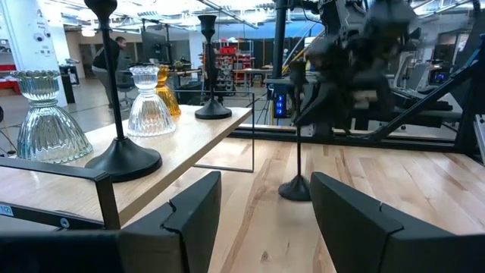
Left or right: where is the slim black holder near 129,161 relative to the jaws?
left
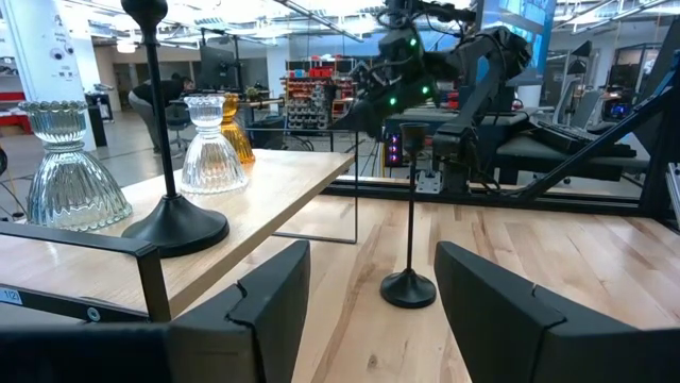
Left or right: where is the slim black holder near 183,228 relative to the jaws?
left
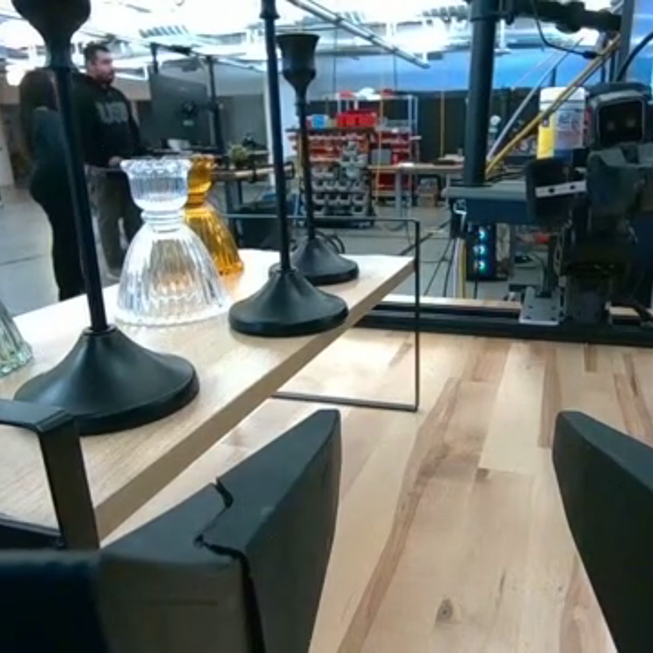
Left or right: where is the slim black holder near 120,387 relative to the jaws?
left
